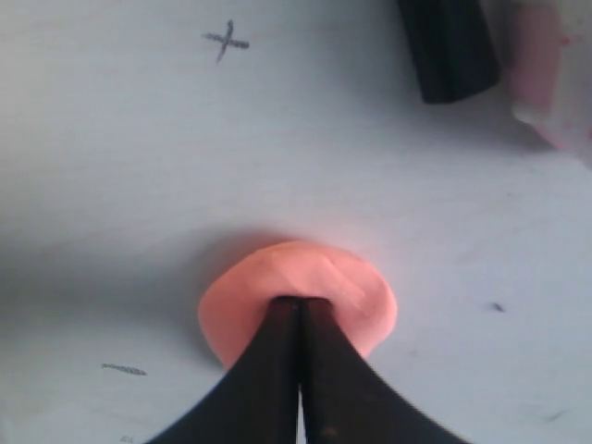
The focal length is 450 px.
Give me the direct distance from the surface at (103,384) to the surface at (388,24).
Answer:
13.7 centimetres
Give me the direct distance from the surface at (539,95) to the surface at (52,340).
Answer:
14.7 centimetres
Give me the direct distance from the surface at (197,214) to the surface at (582,335).
Answer:
12.0 centimetres
distance from camera to the surface at (52,340)?
Answer:
14.2 centimetres
I'd like the distance from the camera to the surface at (73,179).
Answer:
11.9 centimetres
What distance is the surface at (582,335) from the camera at?
Answer:
13.9 centimetres
What's the depth to the surface at (388,24)?
Answer:
10.2 centimetres
Please verify whether the lens is less than 5.1 centimetres from the surface at (539,95). (yes/no)
Answer:
No
